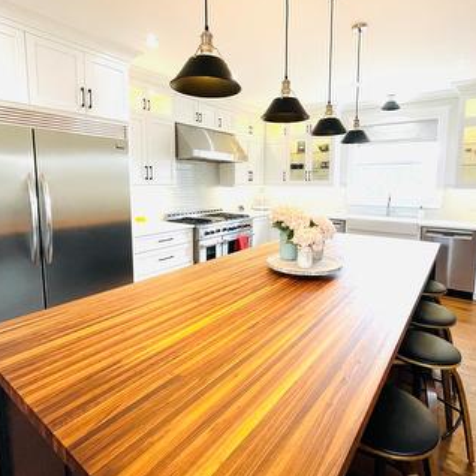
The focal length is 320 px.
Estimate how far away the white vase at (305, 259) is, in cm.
184.7
